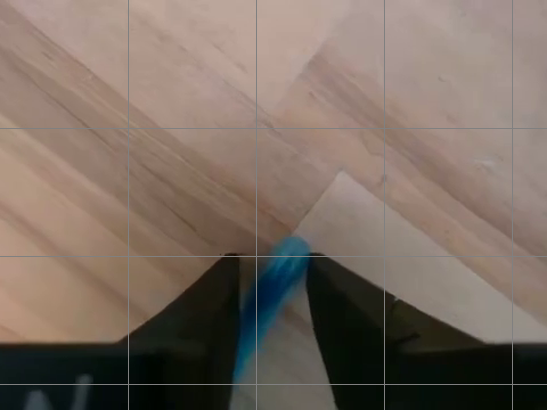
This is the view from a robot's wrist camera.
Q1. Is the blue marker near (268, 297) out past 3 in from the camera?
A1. Yes

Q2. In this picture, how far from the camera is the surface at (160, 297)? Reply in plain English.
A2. By my estimate, the surface at (160, 297) is 4.4 in from the camera.

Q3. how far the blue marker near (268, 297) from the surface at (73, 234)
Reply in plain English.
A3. Straight-line distance, the blue marker near (268, 297) to the surface at (73, 234): 2.5 in.

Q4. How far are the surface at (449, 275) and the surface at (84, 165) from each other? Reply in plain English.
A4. The surface at (449, 275) and the surface at (84, 165) are 4.5 in apart.

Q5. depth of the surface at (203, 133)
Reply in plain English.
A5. In this image, the depth of the surface at (203, 133) is roughly 4.2 in.

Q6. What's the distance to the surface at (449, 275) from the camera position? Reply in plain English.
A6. The surface at (449, 275) is at a depth of 4.4 in.

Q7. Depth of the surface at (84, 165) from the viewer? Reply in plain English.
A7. Relative to the camera, the surface at (84, 165) sits at a depth of 4.2 in.

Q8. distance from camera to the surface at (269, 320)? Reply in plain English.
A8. The estimated depth of the surface at (269, 320) from the camera is 4.4 in.

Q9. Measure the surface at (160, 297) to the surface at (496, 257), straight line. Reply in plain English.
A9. The direct distance between the surface at (160, 297) and the surface at (496, 257) works out to 4.0 in.

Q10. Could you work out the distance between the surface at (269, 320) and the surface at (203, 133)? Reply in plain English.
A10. From the surface at (269, 320) to the surface at (203, 133) it is 2.3 in.

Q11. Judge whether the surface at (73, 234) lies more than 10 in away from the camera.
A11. No

